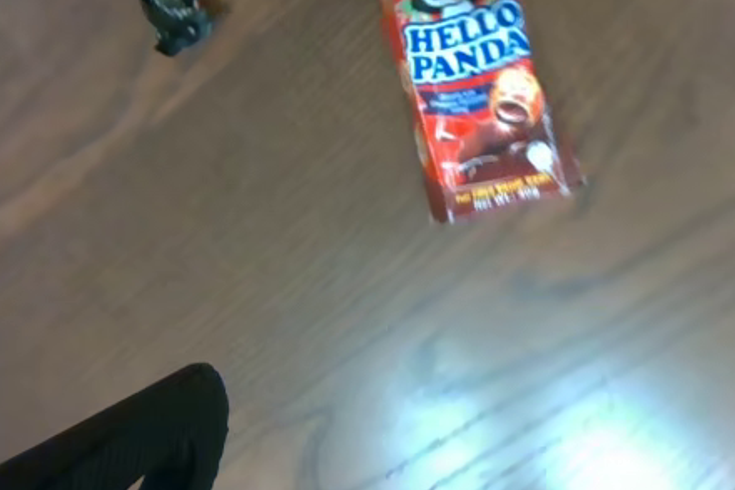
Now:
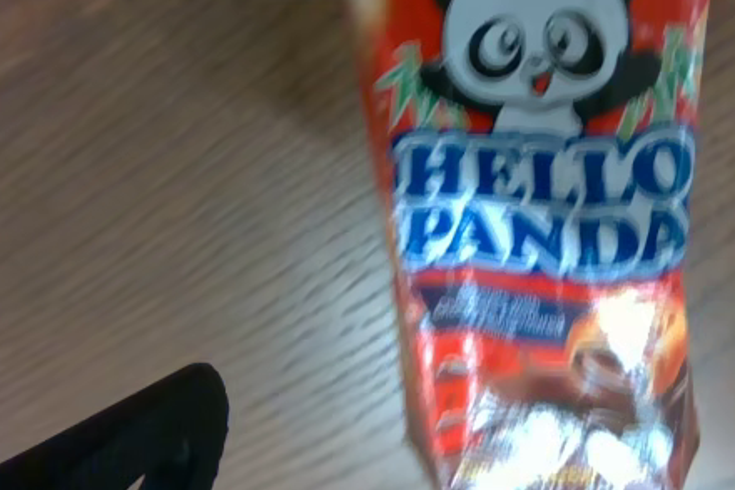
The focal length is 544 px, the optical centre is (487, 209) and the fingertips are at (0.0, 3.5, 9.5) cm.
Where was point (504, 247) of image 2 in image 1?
[455, 68]
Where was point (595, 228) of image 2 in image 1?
[487, 45]
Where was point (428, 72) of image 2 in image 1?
[413, 1]
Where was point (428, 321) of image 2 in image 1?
[428, 109]
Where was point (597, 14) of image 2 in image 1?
out of view
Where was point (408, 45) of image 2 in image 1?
out of view
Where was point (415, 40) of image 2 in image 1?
out of view
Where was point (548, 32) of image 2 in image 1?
out of view
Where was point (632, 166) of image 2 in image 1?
[495, 15]
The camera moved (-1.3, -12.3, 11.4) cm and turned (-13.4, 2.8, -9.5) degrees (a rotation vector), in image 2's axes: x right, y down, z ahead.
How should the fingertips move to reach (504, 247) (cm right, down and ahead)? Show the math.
In image 1: (455, 68)
Lens distortion: small
With the camera's turn undone = (455, 68) rotated by (13.4, -2.8, 9.5) degrees = (461, -86)
Shift in y = -86 − 247 = -333 px
Pixels from centre = -86 − 209 = -295 px
Depth = (focal length × move down − pixels from centre × move ahead) / shift = (544 × (-12.3) − (-295) × 11.4) / (-333) = (-6691.2 − (-3363)) / (-333) = -3328.2 / (-333) = 10.0 cm
Right of the camera = (x − centre x) × depth / focal length = (504 − 487) × 10.0 / 544 = 0.3 cm
Down from the camera = (y − centre y) × depth / focal length = (247 − 209) × 10.0 / 544 = 0.7 cm
Offset = (right, down, depth) − fingertips = (0.3, 0.7, 10.0) − (0.0, 3.5, 9.5) = (0.3, -2.8, 0.5) cm
Is that point where the fingertips would close? no
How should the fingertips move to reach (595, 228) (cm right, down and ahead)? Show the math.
In image 1: (487, 45)
Lens distortion: small
With the camera's turn undone = (487, 45) rotated by (13.4, -2.8, 9.5) degrees = (500, -106)
Shift in y = -106 − 228 = -334 px
Pixels from centre = -106 − 209 = -315 px
Depth = (focal length × move down − pixels from centre × move ahead) / shift = (544 × (-12.3) − (-315) × 11.4) / (-334) = (-6691.2 − (-3591)) / (-334) = -3100.2 / (-334) = 9.3 cm
Right of the camera = (x − centre x) × depth / focal length = (595 − 487) × 9.3 / 544 = 1.8 cm
Down from the camera = (y − centre y) × depth / focal length = (228 − 209) × 9.3 / 544 = 0.3 cm
Offset = (right, down, depth) − fingertips = (1.8, 0.3, 9.3) − (0.0, 3.5, 9.5) = (1.8, -3.2, -0.2) cm
Is that point where the fingertips would close? no
